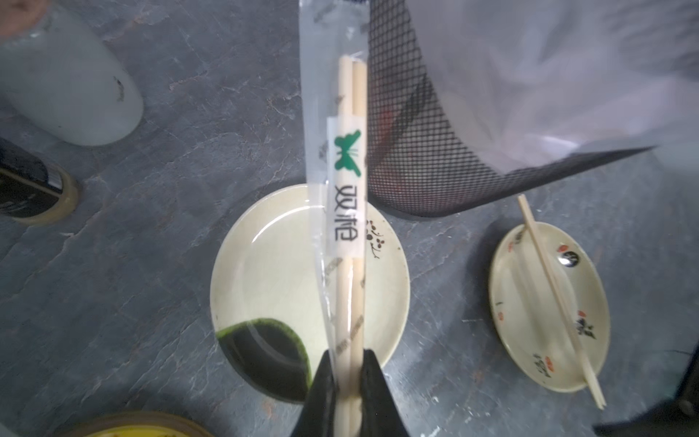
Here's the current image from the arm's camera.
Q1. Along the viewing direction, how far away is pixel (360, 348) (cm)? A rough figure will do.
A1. About 8 cm.

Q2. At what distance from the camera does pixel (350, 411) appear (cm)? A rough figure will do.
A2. About 8 cm.

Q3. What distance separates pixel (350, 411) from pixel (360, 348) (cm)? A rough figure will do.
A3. About 2 cm.

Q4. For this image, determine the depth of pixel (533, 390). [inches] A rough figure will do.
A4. About 9 in.

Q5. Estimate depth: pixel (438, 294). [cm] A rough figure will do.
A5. About 23 cm.

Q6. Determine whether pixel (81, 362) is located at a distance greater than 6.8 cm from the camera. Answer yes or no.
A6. Yes.

